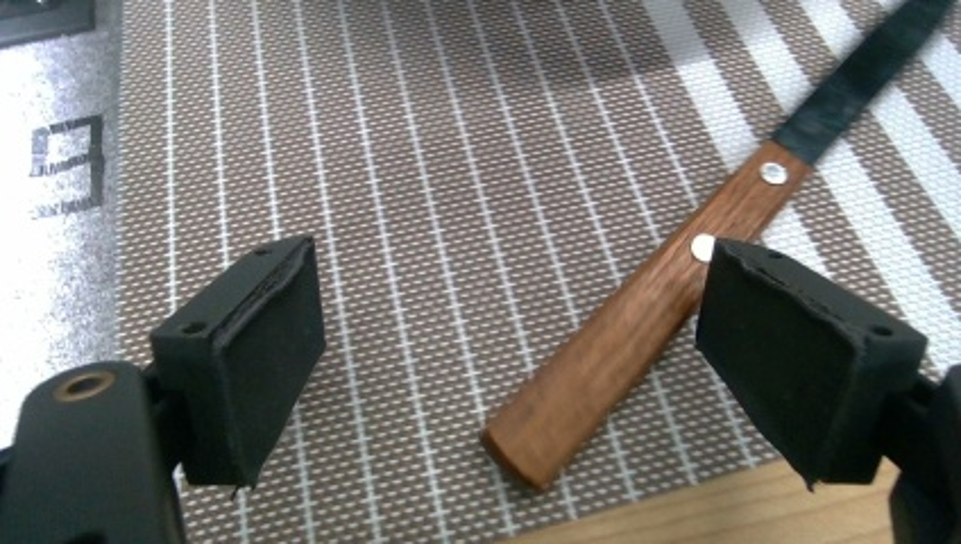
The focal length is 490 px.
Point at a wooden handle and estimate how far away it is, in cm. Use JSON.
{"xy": [542, 425], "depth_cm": 9.8}
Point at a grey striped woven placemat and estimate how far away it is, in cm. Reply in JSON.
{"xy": [488, 141], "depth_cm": 12.9}
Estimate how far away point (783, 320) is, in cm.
7.4
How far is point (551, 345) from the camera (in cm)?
10.9
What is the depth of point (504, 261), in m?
0.117
